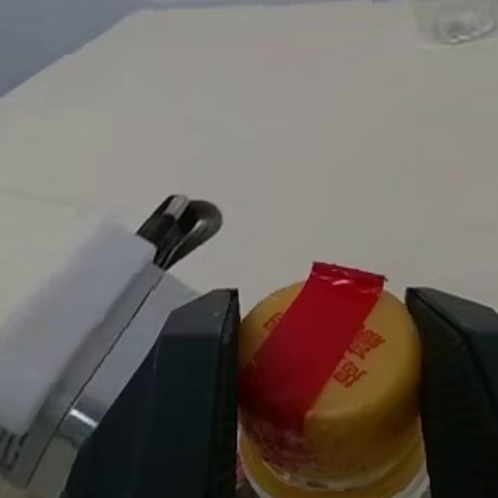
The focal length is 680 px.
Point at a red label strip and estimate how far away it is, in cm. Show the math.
Location: (290, 369)
Endpoints: (261, 418), (349, 270)
Apparent span = √((349 - 261)² + (418 - 270)²) = 172 px
Actual span ≈ 2.4 cm
Distance = focal length · actual span / apparent span = 680 · 2.4 / 172 = 9.5 cm
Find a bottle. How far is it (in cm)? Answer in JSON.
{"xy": [328, 492], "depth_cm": 9.4}
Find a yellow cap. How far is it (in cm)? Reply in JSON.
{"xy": [355, 451], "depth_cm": 8.6}
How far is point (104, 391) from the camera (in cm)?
11.9
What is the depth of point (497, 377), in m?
0.071
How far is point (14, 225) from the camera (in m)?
0.501
